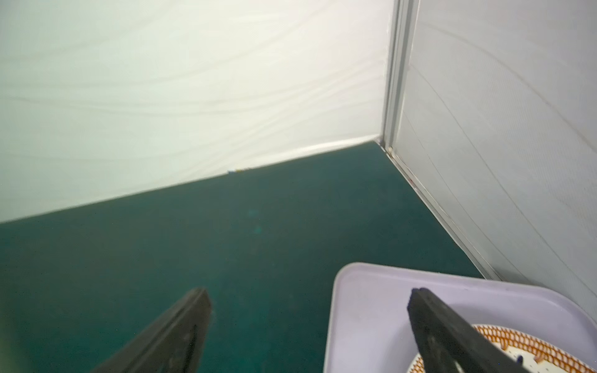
Does aligning the hand with the lilac tray @ (372,291) involve moving right? (yes/no)
Yes.
How far past the fingertips, in the pointing direction, is the lilac tray @ (372,291)? Give it in cm. Round it.
13 centimetres.
